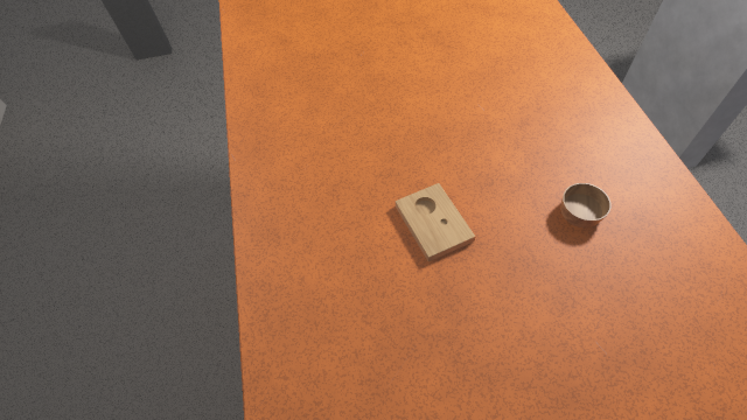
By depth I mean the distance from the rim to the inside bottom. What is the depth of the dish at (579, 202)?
19 mm
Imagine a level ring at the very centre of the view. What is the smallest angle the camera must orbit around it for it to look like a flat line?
56°
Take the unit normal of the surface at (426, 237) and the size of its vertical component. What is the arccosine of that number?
1°
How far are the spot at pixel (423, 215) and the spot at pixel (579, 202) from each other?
214 mm
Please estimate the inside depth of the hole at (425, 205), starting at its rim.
8 mm
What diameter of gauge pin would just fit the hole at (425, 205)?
29 mm
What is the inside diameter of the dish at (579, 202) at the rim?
57 mm
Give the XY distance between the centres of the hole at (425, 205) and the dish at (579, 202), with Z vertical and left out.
210 mm
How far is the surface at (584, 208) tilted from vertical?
90°
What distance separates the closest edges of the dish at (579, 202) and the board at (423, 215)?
124 mm
